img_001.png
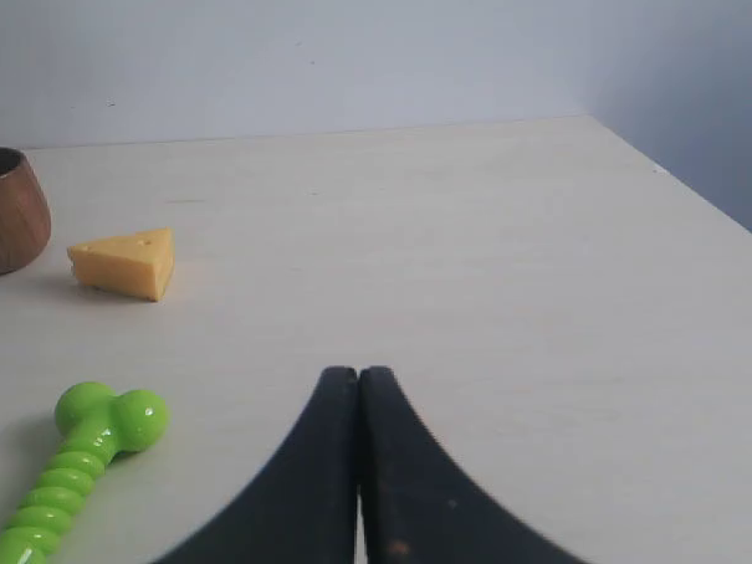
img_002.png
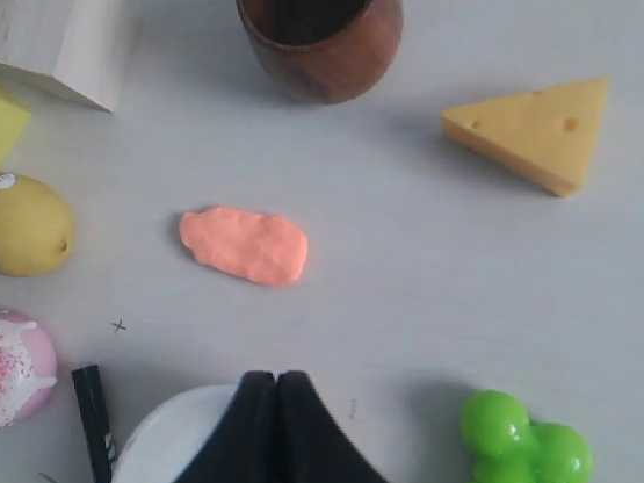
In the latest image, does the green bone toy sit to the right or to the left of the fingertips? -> right
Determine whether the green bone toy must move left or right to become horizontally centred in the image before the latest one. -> right
